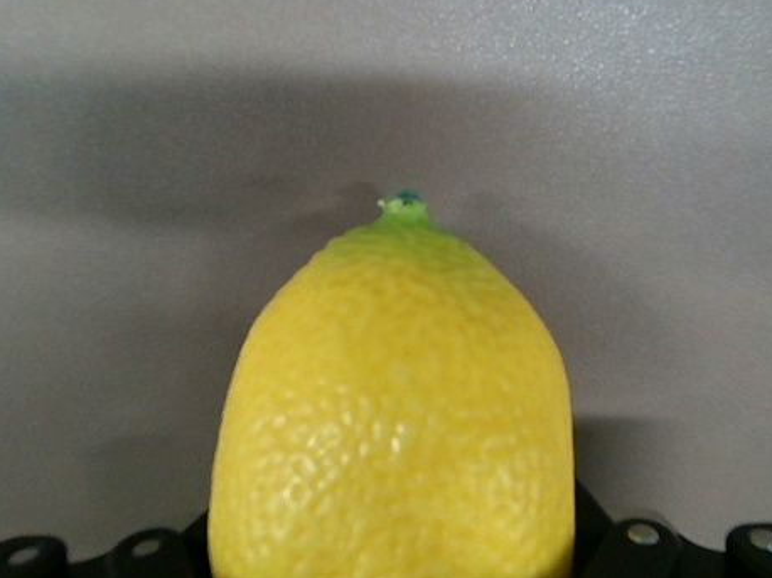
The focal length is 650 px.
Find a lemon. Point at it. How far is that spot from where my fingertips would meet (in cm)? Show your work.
Where the fingertips would meet: at (416, 462), depth ~ 16.4 cm
Lemon: at (393, 474), depth ~ 9.1 cm
Forward = object depth - fingertip depth = 9.1 - 16.4 = -7.3 cm
Right of the fingertips ~ 0.2 cm
Down from the fingertips ~ -2.5 cm
Straight-line distance = sqrt(forward**2 + right**2 + down**2) = sqrt((-7.3)**2 + 0.2**2 + (-2.5)**2) = 7.7 cm
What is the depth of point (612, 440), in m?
0.155
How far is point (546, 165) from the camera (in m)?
0.140
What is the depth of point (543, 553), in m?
0.096
